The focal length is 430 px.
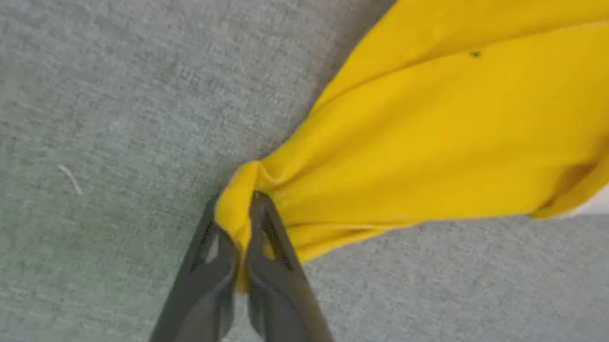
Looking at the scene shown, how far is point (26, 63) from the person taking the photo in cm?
8.2

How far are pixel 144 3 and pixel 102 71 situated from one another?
17 mm

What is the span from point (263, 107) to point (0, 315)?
82 millimetres

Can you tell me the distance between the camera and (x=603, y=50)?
12.4 centimetres

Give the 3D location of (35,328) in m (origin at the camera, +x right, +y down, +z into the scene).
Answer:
(-0.067, 0.040, 0.097)

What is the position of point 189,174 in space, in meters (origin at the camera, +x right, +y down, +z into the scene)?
(-0.028, 0.001, 0.101)

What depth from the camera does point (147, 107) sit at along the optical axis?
9.4cm

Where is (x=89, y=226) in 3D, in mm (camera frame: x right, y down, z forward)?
(-51, 13, 96)

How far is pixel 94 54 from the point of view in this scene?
0.285 ft

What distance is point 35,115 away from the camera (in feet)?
0.279

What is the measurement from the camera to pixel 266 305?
0.074 m

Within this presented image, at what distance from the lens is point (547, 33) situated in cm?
11.8

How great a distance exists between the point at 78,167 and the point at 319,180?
57 mm

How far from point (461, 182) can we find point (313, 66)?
0.049 meters

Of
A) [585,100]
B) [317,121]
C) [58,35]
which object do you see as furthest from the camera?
[585,100]

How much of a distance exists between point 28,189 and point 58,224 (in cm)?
1.1

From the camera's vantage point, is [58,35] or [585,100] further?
[585,100]

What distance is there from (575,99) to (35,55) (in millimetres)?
133

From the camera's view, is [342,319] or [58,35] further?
[342,319]

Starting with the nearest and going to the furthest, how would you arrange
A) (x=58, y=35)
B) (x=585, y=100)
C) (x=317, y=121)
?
(x=58, y=35) → (x=317, y=121) → (x=585, y=100)

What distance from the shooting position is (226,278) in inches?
3.00

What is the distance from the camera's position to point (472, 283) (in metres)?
0.140

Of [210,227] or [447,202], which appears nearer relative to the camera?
[210,227]
